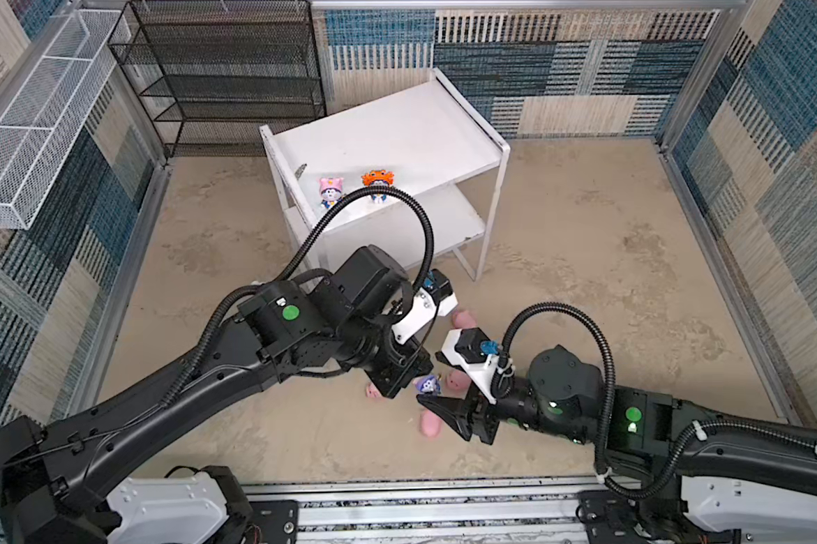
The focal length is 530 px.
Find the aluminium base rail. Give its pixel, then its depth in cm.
(381, 542), 74.1 cm
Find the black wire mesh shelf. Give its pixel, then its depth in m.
(211, 74), 1.120 m
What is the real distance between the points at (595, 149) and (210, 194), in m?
0.878
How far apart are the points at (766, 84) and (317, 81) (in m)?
0.831
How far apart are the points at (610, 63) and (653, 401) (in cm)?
76.6
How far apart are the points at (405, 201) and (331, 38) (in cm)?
59.2
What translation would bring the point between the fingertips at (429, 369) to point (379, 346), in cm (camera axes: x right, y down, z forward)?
-6.2, -6.0, -10.2
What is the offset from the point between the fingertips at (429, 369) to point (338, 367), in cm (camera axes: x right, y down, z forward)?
-10.9, -3.2, -8.8
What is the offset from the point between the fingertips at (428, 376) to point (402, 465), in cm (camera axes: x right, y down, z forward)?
-3.3, 17.1, 10.2
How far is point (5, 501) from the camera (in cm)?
42.9
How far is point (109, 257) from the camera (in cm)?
105.5
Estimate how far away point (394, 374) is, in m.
0.599
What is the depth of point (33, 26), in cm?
85.2
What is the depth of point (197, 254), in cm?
107.3
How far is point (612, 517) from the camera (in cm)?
75.0
